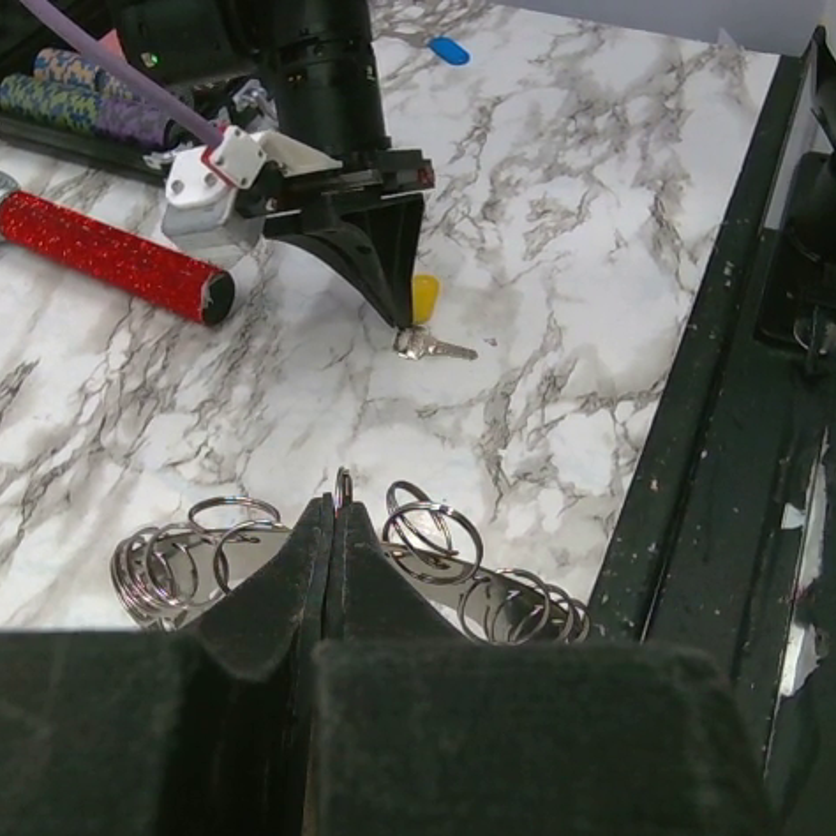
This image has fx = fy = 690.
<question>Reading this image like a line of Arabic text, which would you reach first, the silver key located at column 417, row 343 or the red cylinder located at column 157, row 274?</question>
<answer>The silver key.</answer>
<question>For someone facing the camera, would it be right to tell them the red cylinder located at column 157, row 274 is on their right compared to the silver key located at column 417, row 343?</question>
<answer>Yes.</answer>
